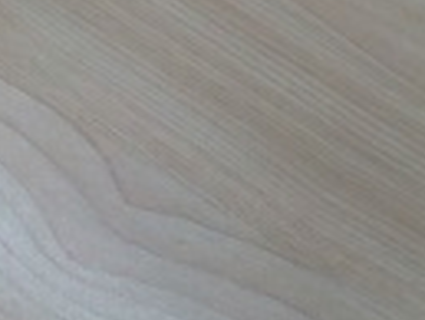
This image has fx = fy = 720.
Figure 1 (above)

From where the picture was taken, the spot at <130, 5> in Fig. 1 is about 259 mm away.
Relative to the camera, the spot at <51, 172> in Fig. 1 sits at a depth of 224 mm.
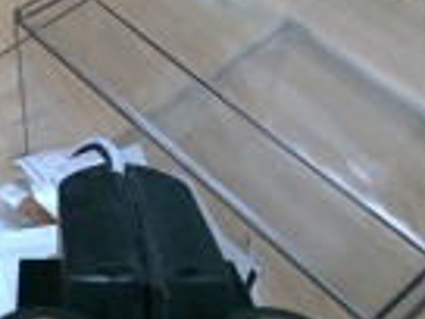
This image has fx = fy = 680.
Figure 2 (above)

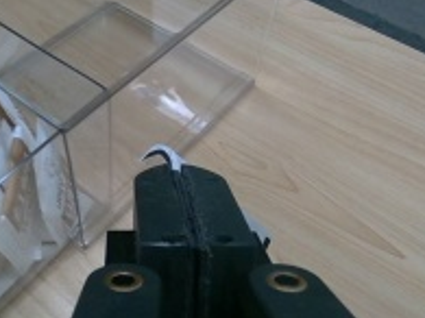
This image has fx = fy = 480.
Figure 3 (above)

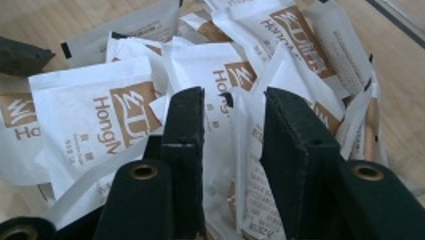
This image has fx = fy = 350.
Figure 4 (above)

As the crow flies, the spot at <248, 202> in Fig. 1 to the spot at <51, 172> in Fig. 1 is 63 mm.
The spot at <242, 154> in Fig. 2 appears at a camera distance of 218 mm.
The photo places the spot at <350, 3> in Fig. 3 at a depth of 1466 mm.
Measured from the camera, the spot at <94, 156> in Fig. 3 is 224 mm away.
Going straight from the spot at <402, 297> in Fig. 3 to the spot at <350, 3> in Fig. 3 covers 1325 mm.
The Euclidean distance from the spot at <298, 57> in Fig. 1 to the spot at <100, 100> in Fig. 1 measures 72 mm.
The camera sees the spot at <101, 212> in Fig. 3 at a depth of 282 mm.
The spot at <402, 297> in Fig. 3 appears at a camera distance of 284 mm.
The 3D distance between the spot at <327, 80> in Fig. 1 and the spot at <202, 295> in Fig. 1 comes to 90 mm.
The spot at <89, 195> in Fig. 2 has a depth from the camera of 109 mm.
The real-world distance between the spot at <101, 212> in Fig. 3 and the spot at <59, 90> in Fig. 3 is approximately 97 mm.
